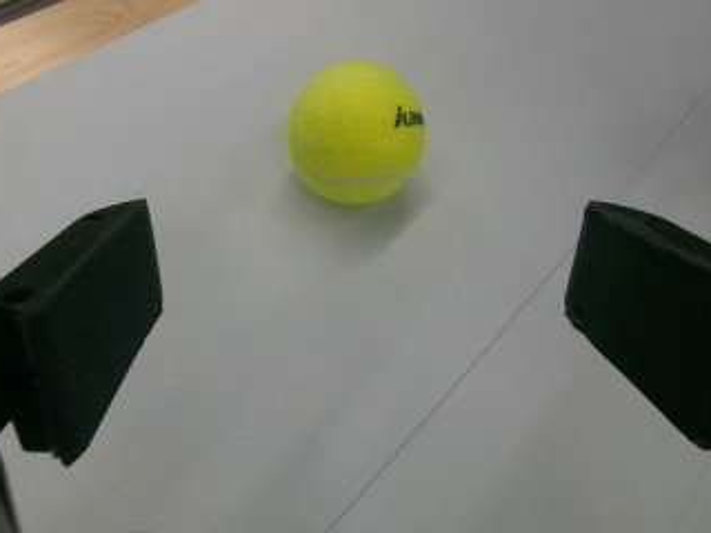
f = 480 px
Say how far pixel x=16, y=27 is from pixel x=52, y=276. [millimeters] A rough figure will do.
387

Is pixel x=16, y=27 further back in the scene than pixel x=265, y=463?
Yes.

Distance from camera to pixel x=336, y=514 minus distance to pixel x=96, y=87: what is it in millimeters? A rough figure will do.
-109

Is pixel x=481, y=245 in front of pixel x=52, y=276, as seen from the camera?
No.

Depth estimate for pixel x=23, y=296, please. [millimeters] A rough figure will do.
65

